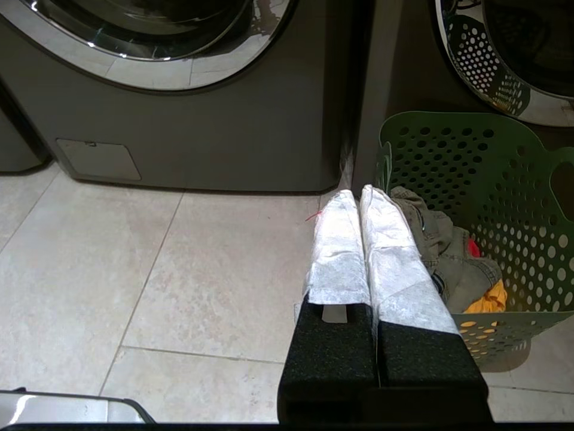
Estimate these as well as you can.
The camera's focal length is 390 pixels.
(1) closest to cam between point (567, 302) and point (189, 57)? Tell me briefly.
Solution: point (567, 302)
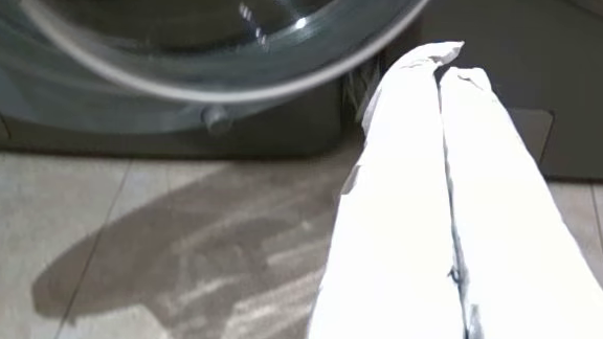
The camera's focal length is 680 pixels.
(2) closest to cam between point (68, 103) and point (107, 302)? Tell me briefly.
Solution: point (68, 103)
